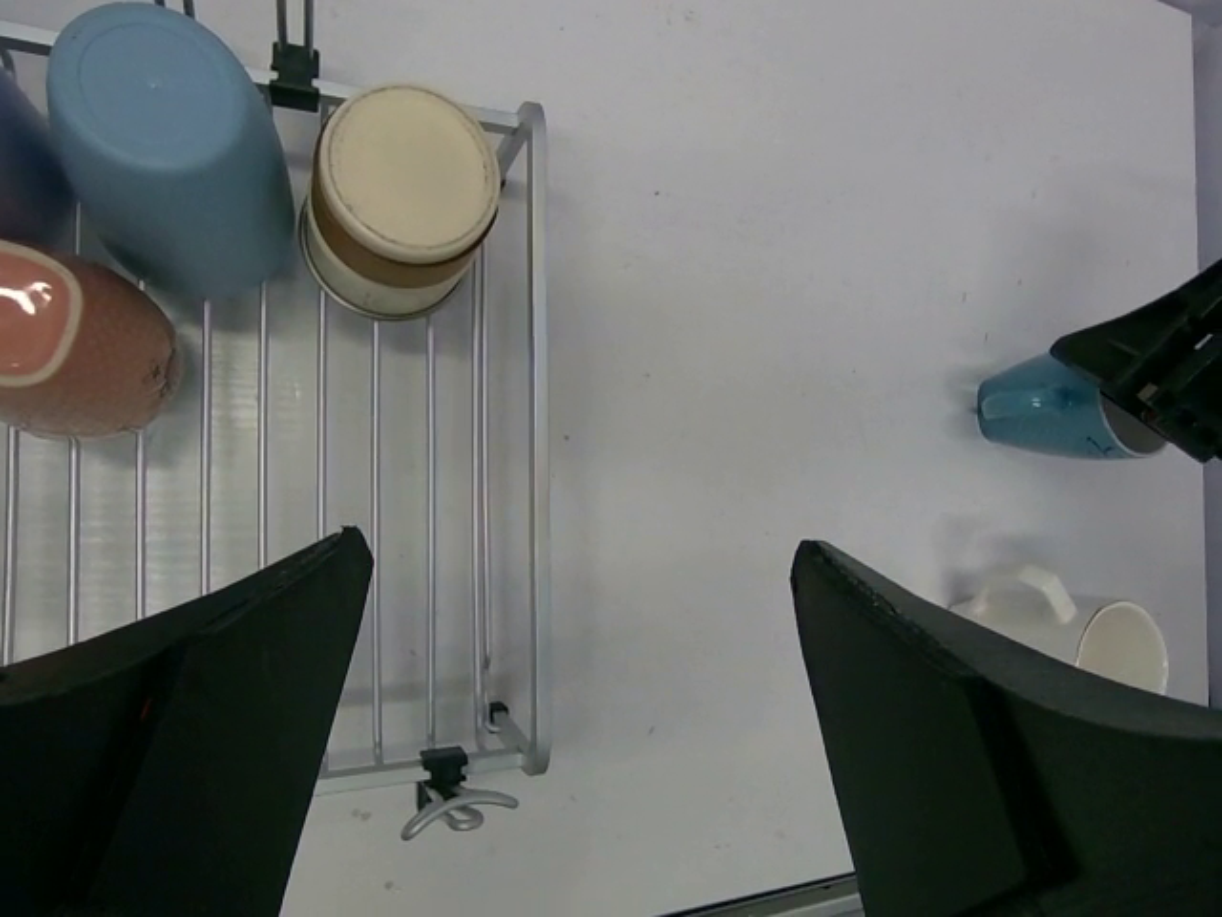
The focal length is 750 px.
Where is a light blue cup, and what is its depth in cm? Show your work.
Pixel: (167, 142)
Endpoints: (75, 187), (267, 108)
Size in pixels = sqrt((267 - 75)**2 + (187 - 108)**2) = 208 px
Physical size ~ 6.5 cm
Depth = focal length * physical size / size in pixels = 750 * 6.5 / 208 = 23.4 cm
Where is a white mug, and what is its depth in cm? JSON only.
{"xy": [1110, 639], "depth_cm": 46.3}
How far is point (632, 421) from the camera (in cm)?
44.6
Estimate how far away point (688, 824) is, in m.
0.449
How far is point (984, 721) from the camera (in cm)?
7.3
